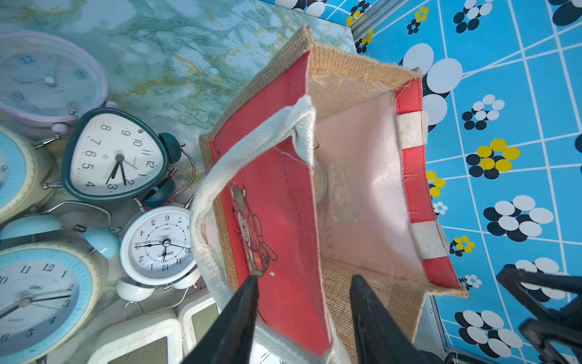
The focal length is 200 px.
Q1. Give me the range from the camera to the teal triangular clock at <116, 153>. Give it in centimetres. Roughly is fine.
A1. The teal triangular clock at <116, 153> sits about 20 centimetres away.

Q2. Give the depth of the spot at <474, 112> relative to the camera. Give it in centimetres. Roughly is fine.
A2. Close to 49 centimetres.

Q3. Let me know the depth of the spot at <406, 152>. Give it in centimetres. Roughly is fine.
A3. The depth is 26 centimetres.

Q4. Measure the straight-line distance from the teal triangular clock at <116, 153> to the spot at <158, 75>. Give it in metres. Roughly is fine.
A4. I'd say 0.13 metres.

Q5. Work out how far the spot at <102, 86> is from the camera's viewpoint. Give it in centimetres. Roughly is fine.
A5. Looks like 22 centimetres.

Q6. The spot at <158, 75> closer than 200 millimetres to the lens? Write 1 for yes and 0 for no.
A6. 0

